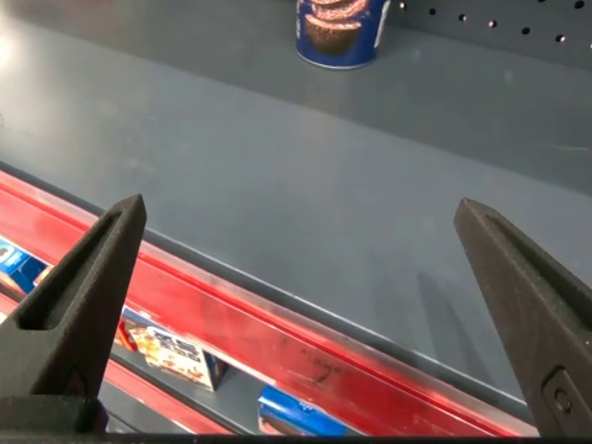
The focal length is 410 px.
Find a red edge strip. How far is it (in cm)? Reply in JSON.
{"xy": [384, 398], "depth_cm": 18.4}
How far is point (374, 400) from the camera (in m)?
0.187
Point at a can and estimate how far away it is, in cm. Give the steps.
Pixel: (338, 24)
Edges: (296, 34), (380, 34)
Apparent size = 380 - 296 = 84 px
True size ≈ 6.5 cm
Depth = focal length · true size / apparent size = 410 · 6.5 / 84 = 31.7 cm
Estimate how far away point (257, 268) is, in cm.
21.4
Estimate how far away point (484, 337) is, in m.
0.191
